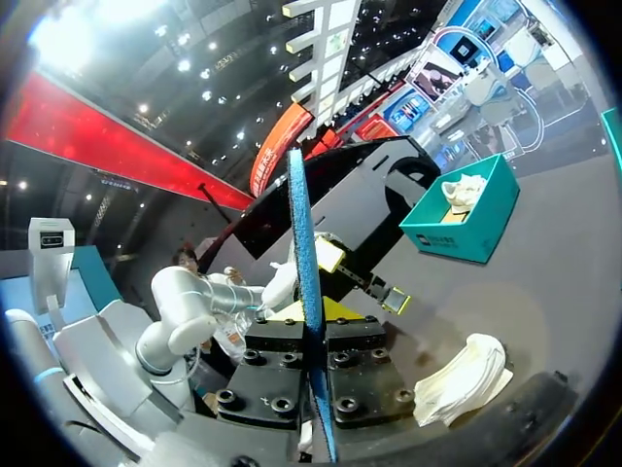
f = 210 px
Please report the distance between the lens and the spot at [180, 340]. Around 0.32 m
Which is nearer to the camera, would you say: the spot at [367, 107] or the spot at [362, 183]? The spot at [362, 183]
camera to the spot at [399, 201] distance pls Around 2.76 m
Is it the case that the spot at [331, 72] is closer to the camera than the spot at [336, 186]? Nope
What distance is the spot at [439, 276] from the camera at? Around 0.52 m
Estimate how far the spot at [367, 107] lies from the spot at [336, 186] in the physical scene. Around 6.51 m
